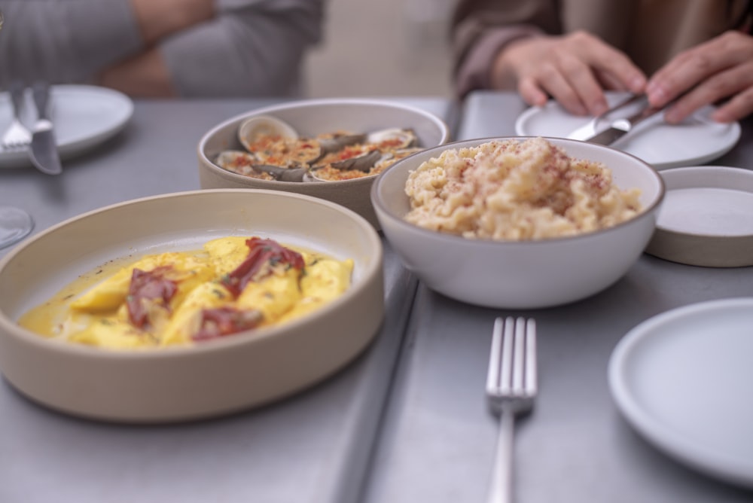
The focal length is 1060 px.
From the camera, the silver knife at column 44, row 134 is more distant than the creamy pasta in bowl at column 518, row 219 by 30 cm.
From the lens, the white ceramic bowl at column 518, row 257 is about 56 cm away.
The additional distance from the camera to the white ceramic plate at column 644, row 135, beyond the yellow sauce pasta dish at column 193, row 295, is 28 cm.
Between point column 559, row 81 and point column 599, row 410, the object deeper in the scene is point column 559, row 81.
Point column 474, row 281 is at a depth of 59 cm.
Between the white ceramic bowl at column 518, row 257 and the silver knife at column 44, row 134, the distance is 49 cm.
